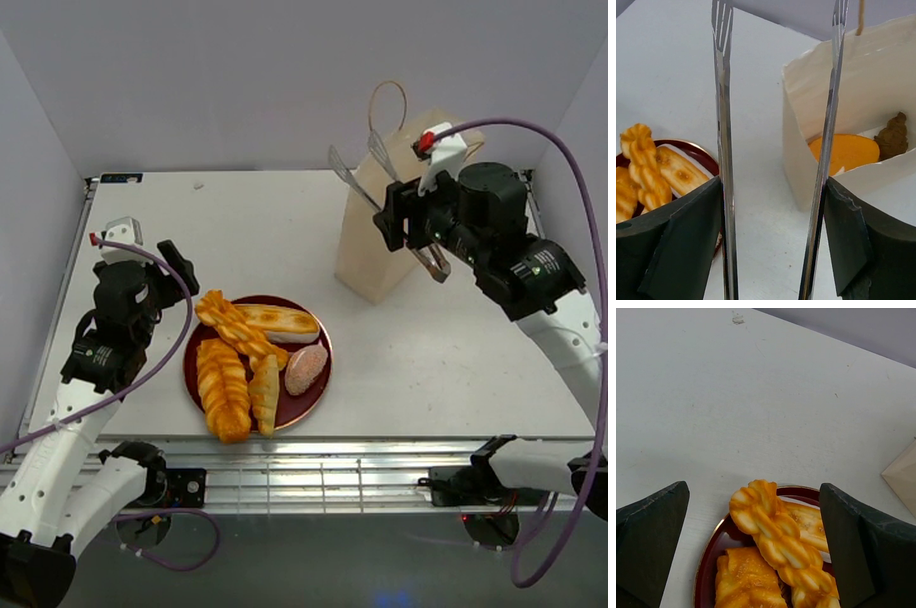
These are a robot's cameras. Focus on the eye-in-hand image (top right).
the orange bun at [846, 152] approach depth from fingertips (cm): 22.6
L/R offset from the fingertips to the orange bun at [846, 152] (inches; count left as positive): -4.8
